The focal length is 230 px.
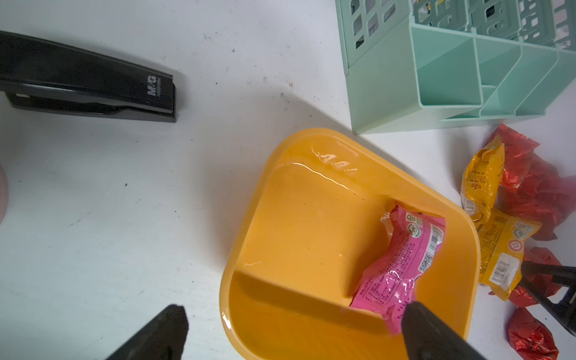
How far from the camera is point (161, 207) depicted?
7.56 inches

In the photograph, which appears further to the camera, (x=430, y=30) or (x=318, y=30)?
(x=318, y=30)

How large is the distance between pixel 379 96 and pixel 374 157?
0.065m

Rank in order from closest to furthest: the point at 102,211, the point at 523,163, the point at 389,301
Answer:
the point at 102,211 < the point at 389,301 < the point at 523,163

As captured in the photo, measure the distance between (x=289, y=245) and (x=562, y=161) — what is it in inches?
22.39

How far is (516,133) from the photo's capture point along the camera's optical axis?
0.322 m

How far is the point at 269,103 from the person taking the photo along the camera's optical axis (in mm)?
229

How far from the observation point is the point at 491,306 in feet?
1.062

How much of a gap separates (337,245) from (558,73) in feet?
1.195

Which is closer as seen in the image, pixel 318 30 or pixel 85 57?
pixel 85 57

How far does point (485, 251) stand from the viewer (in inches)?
11.23

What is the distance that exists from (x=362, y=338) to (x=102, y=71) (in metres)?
0.304

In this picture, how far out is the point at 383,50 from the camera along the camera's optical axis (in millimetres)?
206

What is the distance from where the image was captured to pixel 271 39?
0.234 m

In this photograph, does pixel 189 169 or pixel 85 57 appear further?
pixel 189 169

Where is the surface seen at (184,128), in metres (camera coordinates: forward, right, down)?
(0.202, -0.088, -0.041)

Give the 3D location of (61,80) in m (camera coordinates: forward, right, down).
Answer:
(0.144, -0.136, -0.056)

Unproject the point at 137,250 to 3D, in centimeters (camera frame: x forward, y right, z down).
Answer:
(18.5, -11.8, 5.2)

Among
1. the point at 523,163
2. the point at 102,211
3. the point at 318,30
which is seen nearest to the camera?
the point at 102,211

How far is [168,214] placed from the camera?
0.193 m

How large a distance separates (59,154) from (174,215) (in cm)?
8.7

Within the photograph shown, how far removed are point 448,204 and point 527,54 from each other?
0.204 m

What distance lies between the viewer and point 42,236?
0.167 meters
